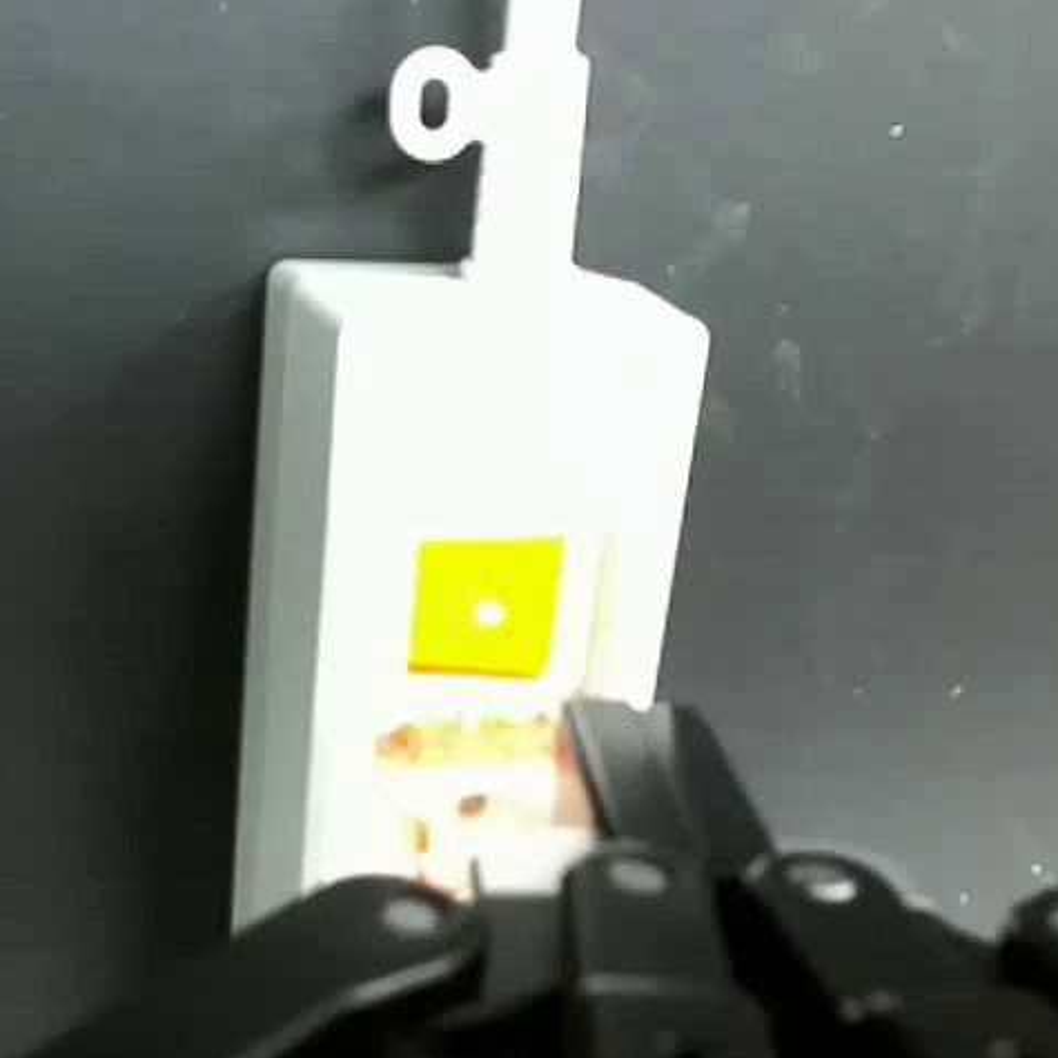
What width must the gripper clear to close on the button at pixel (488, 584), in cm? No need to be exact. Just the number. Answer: 2
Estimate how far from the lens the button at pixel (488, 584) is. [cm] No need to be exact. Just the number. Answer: 22
